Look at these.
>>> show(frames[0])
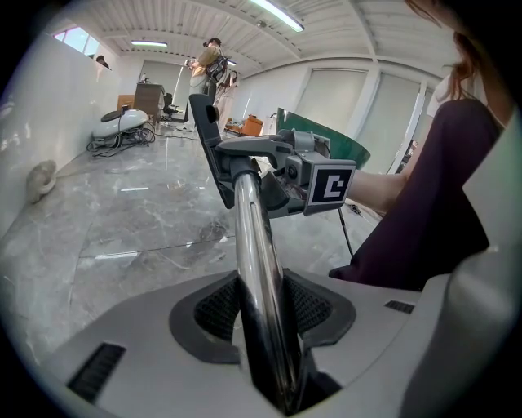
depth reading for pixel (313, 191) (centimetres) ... 13
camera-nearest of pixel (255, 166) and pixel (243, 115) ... pixel (255, 166)
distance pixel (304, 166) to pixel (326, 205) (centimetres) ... 6
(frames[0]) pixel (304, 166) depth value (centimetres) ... 13
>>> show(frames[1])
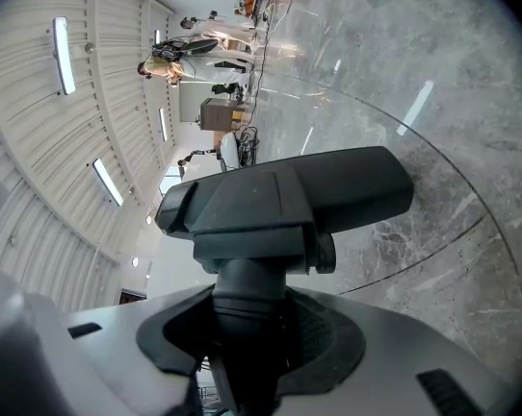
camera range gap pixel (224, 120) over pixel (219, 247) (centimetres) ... 222
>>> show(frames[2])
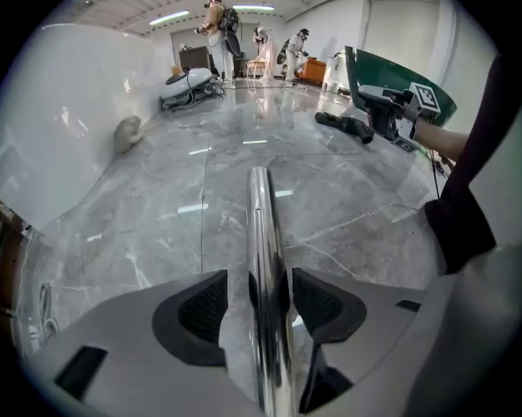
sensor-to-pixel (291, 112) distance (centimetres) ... 46
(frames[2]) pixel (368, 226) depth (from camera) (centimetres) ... 17
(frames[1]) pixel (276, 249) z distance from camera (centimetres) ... 7
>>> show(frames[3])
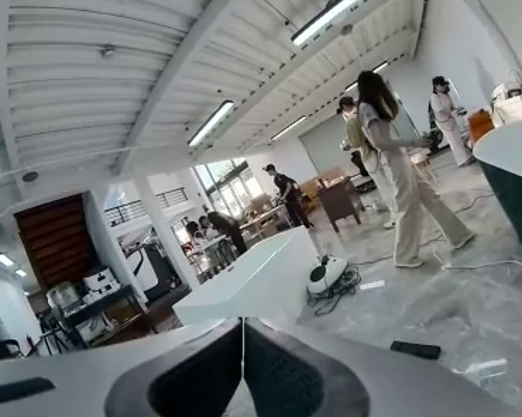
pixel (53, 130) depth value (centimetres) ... 177
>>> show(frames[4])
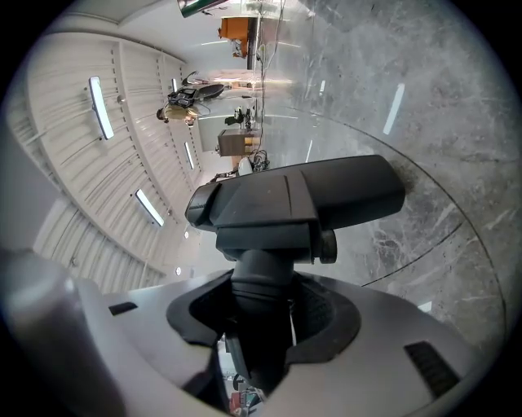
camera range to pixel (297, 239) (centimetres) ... 7
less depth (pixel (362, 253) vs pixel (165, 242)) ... pixel (362, 253)
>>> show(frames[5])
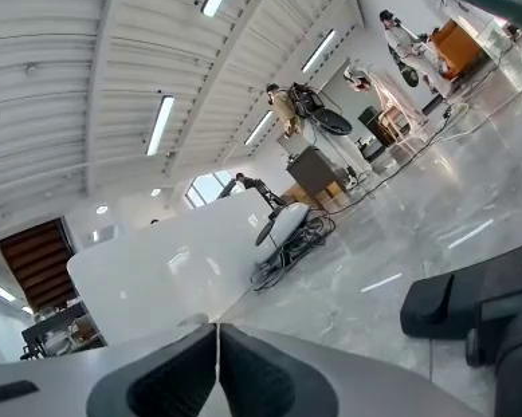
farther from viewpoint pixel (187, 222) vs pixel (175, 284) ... pixel (187, 222)
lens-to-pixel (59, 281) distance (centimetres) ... 283
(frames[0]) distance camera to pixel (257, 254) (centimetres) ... 9
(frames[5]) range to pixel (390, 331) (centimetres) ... 21
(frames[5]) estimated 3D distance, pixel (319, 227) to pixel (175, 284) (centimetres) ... 77
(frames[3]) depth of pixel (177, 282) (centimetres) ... 385
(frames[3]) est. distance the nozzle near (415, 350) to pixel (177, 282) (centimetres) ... 396
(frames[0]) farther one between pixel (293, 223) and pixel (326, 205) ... pixel (293, 223)
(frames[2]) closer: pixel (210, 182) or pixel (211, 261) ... pixel (211, 261)
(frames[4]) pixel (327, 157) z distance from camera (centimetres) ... 23
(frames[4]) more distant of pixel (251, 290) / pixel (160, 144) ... pixel (160, 144)
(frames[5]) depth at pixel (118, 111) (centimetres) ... 242
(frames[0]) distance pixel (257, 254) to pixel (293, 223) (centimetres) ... 36
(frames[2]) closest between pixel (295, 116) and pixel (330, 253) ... pixel (330, 253)
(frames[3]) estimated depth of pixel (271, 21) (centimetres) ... 215
